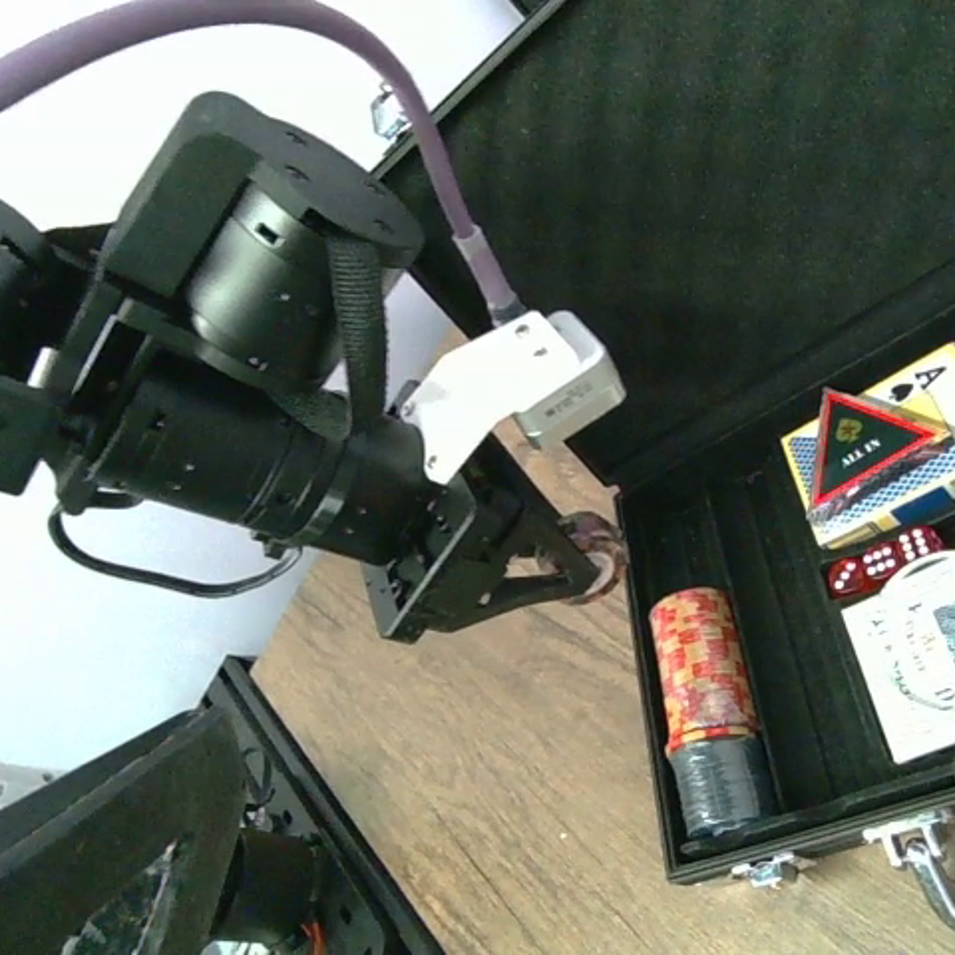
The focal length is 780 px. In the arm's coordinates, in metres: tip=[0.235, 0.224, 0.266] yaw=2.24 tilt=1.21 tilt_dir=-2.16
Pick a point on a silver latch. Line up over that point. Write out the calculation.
Silver latch: pixel (772, 874)
Where the gripper would land: right of the image
Error right in the image: about -0.092 m
Error up in the image: about 0.029 m
Image right, in the arm's axes = (cos(yaw), sin(yaw)) = (cos(2.24), sin(2.24)) = (-0.620, 0.784)
Image up, in the arm's axes = (-sin(yaw), cos(yaw)) = (-0.784, -0.620)
Move = error right * image right + error up * image up = -0.092 * (-0.620, 0.784) + 0.029 * (-0.784, -0.620) = (0.034, -0.090) m
Goal = tip + move = (0.235, 0.224) + (0.034, -0.090) = (0.269, 0.134) m
Distance to move = sqrt(0.034^2 + (-0.090)^2) = 0.096 m
Lined up before moving (within 0.02 m)? 0.096 >= 0.02, so no
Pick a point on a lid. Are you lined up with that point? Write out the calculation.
Lid: pixel (715, 178)
Where the gripper would land: right of the image
Error right in the image: about -0.020 m
Error up in the image: about 0.287 m
Image right, in the arm's axes = (cos(yaw), sin(yaw)) = (cos(2.24), sin(2.24)) = (-0.620, 0.784)
Image up, in the arm's axes = (-sin(yaw), cos(yaw)) = (-0.784, -0.620)
Move = error right * image right + error up * image up = -0.020 * (-0.620, 0.784) + 0.287 * (-0.784, -0.620) = (-0.213, -0.194) m
Goal = tip + move = (0.235, 0.224) + (-0.213, -0.194) = (0.022, 0.030) m
Distance to move = sqrt((-0.213)^2 + (-0.194)^2) = 0.288 m
Lined up (within 0.02 m)? 0.288 >= 0.02, so no
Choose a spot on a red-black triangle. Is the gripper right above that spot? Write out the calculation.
Red-black triangle: pixel (864, 438)
Where the gripper would land: right of the image
Error right in the image: about -0.013 m
Error up in the image: about 0.195 m
Image right, in the arm's axes = (cos(yaw), sin(yaw)) = (cos(2.24), sin(2.24)) = (-0.620, 0.784)
Image up, in the arm's axes = (-sin(yaw), cos(yaw)) = (-0.784, -0.620)
Move = error right * image right + error up * image up = -0.013 * (-0.620, 0.784) + 0.195 * (-0.784, -0.620) = (-0.145, -0.131) m
Goal = tip + move = (0.235, 0.224) + (-0.145, -0.131) = (0.090, 0.093) m
Distance to move = sqrt((-0.145)^2 + (-0.131)^2) = 0.195 m
Lined up (within 0.02 m)? 0.195 >= 0.02, so no
